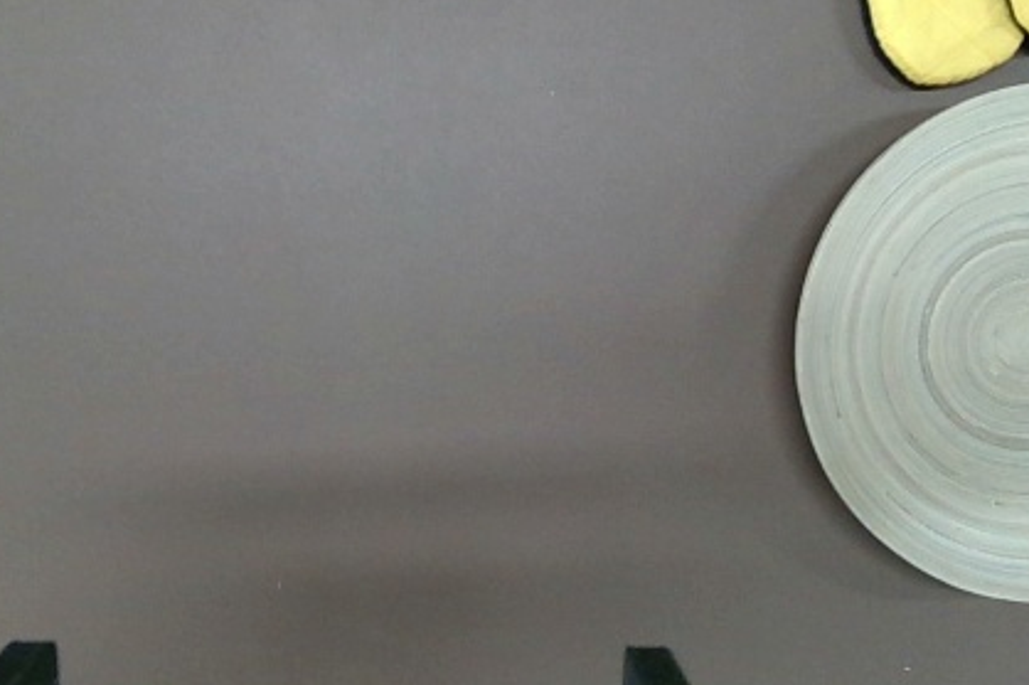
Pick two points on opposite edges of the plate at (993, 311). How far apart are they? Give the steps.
Real size ≈ 28.8 cm
Opposite edges: (990, 94), (990, 595)
Size in pixels = 595 - 94 = 501 px
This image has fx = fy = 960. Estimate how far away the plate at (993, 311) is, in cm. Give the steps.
Distance = focal length × real size / size in pixels = 960 × 28.8 / 501 = 55.2 cm
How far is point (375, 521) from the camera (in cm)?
58.1
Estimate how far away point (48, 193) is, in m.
0.574
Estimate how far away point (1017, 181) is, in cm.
54.3
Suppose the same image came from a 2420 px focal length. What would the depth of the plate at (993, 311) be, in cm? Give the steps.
Distance = focal length × real size / size in pixels = 2420 × 28.8 / 501 = 139.1 cm
